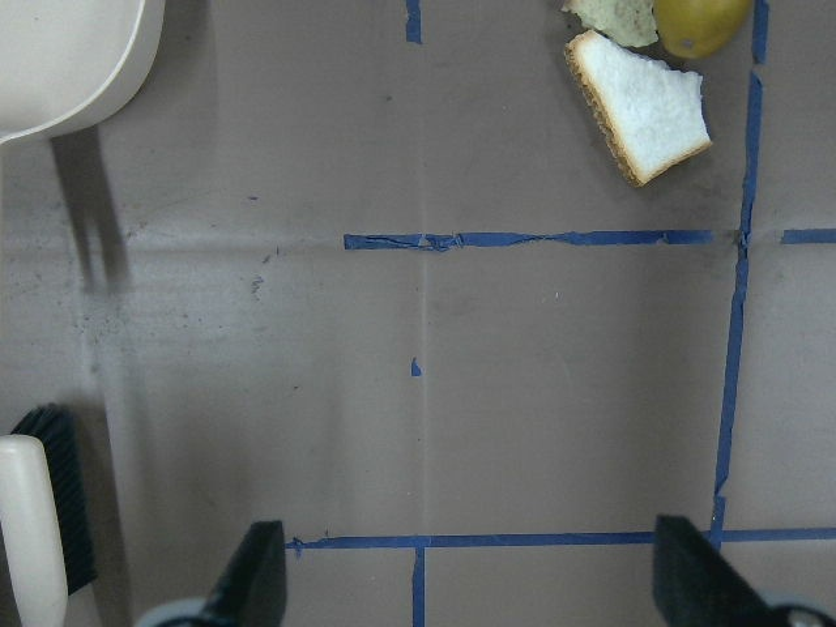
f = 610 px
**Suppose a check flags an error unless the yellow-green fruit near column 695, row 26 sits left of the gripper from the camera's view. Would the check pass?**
No.

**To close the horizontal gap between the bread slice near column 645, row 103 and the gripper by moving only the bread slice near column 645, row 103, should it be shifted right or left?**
Left.

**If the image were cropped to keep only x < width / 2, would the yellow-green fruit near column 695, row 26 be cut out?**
Yes.

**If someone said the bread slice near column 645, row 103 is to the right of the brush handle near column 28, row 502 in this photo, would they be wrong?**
No.

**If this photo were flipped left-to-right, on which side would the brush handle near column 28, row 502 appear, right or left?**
Right.

